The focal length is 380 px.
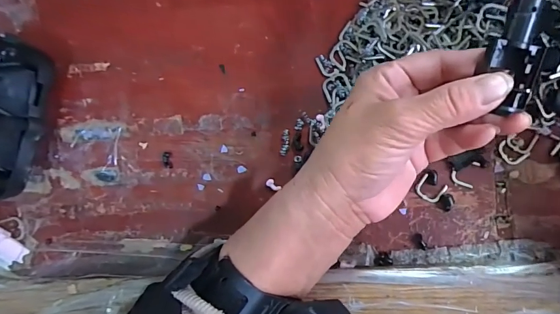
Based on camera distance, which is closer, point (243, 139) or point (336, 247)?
point (336, 247)

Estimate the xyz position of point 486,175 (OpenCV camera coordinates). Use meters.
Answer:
(0.144, 0.013, 0.249)

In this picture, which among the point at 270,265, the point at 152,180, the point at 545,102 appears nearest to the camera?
the point at 270,265

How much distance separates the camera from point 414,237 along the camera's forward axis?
25.7 centimetres

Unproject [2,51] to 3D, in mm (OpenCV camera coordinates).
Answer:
(-194, -73, 296)

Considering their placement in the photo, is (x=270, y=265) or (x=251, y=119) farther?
(x=251, y=119)

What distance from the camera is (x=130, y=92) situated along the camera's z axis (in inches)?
11.41

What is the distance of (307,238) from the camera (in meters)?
0.194

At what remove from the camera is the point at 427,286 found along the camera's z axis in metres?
0.241

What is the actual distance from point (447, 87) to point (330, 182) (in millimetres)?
69

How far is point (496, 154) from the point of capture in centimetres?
25.0

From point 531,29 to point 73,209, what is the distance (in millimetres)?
313

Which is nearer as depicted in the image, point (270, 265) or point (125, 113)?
point (270, 265)

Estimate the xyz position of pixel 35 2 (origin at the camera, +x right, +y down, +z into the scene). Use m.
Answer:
(-0.180, -0.114, 0.312)

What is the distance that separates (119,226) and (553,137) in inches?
12.40

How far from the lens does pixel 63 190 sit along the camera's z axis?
11.84 inches

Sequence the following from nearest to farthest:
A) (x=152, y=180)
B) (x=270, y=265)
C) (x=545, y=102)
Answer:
1. (x=270, y=265)
2. (x=545, y=102)
3. (x=152, y=180)

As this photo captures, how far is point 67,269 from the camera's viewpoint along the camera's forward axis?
11.52 inches

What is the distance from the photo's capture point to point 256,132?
27.8cm

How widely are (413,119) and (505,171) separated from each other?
12.7 centimetres

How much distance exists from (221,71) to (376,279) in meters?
0.181

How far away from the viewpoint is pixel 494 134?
18.3 centimetres

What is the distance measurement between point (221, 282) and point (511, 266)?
192mm
